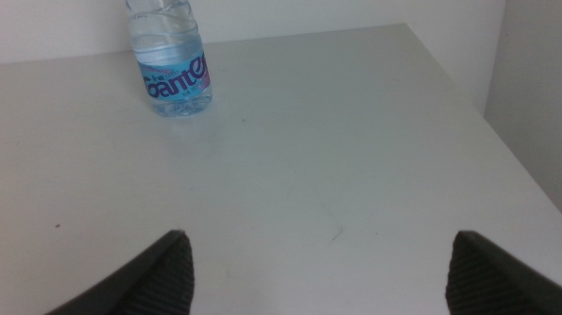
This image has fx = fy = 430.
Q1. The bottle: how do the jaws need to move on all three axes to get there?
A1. left by 13.6 cm, up by 3.6 cm and forward by 31.8 cm

